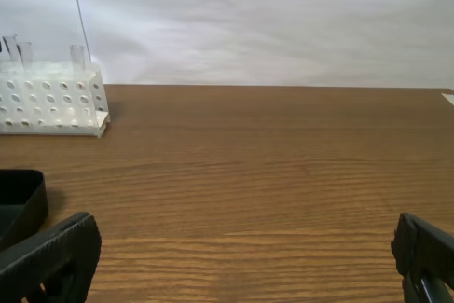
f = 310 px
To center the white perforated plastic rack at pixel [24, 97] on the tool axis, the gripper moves 30.5 centimeters to the left and 7.2 centimeters down.
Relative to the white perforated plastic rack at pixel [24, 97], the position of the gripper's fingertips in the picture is lower.
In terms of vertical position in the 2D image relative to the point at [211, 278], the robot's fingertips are further up.
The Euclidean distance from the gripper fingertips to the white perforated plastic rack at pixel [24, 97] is 44.0 centimeters.
